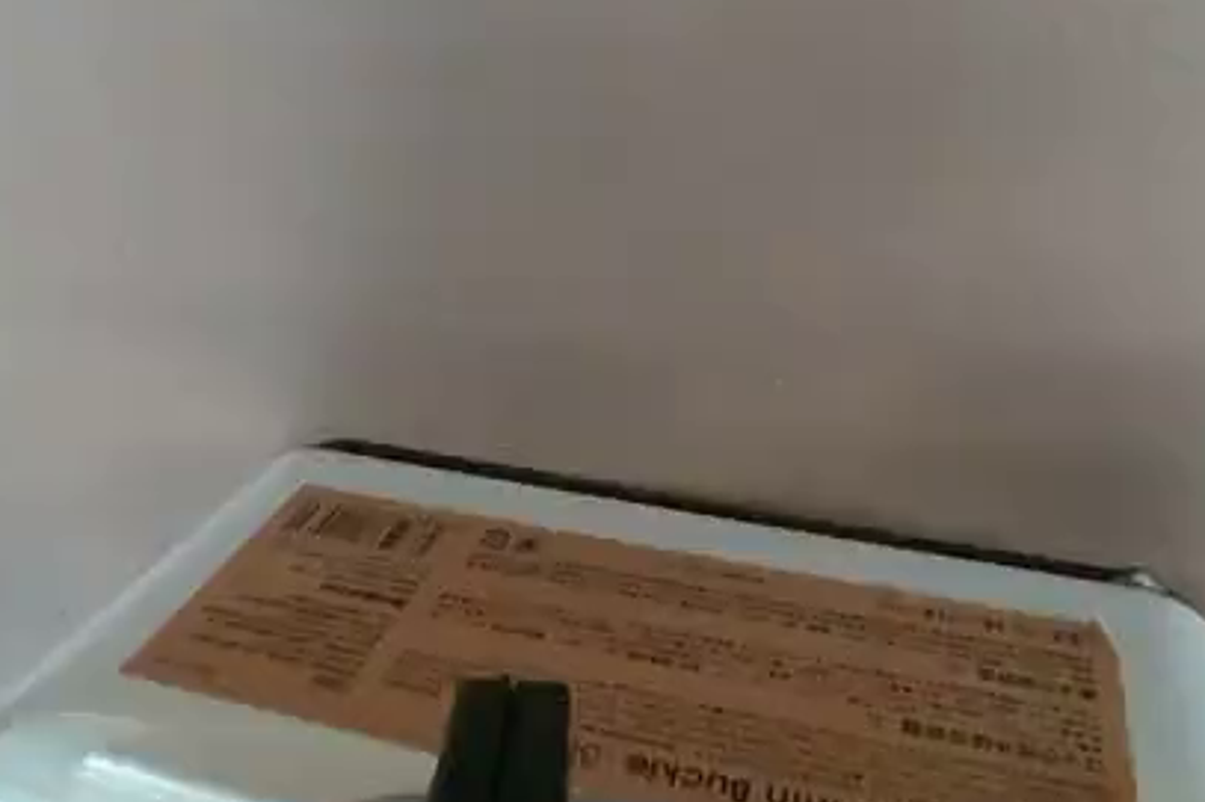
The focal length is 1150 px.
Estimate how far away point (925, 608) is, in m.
0.20
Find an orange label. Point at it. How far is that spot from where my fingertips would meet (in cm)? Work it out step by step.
Where the fingertips would meet: at (521, 732), depth ≈ 15.6 cm
Orange label: at (667, 646), depth ≈ 19.1 cm
Ahead = object depth - fingertip depth = 19.1 - 15.6 = 3.5 cm
Right of the fingertips ≈ 2.2 cm
Down from the fingertips ≈ -0.2 cm
Straight-line distance = sqrt(ahead^2 + right^2 + down^2) = sqrt(3.5^2 + 2.2^2 + (-0.2)^2) = 4.1 cm
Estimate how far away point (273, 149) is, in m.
0.23
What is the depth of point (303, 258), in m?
0.24
